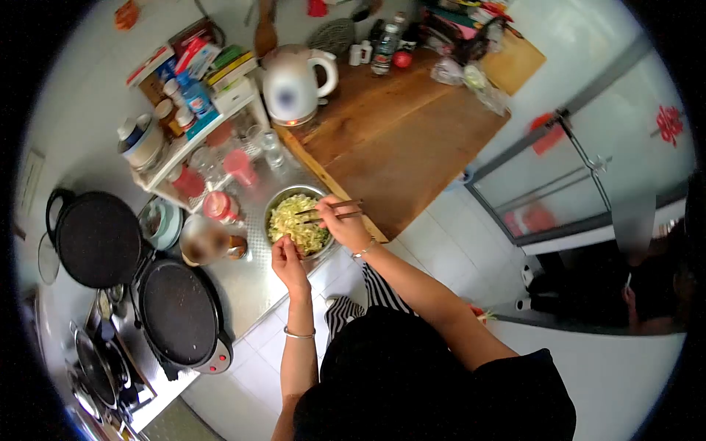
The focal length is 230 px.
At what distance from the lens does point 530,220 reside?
1.300 metres

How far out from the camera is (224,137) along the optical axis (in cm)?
58.9

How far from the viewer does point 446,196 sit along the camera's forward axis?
151.5 centimetres

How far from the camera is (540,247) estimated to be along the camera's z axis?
137.9cm

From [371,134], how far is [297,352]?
24.66 inches

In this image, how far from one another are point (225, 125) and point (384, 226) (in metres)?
0.594

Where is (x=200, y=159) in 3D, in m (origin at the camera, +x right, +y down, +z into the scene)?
(-0.493, -0.206, 0.550)

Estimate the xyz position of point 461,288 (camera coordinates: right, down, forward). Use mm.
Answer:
(760, 469, 1521)

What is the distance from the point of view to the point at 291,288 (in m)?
0.400

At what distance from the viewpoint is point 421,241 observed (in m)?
1.515

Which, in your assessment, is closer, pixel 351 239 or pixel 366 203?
pixel 351 239

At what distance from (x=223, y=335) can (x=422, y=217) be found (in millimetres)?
1351

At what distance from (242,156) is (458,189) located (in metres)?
1.455

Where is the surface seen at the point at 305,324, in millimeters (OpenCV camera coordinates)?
(-104, 189, 395)

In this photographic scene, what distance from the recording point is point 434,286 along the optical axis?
0.371m

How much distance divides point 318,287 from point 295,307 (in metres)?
0.930

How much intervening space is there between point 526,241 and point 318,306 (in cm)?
160.9

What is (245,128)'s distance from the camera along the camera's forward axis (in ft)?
2.011

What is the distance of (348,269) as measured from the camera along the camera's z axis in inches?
51.57
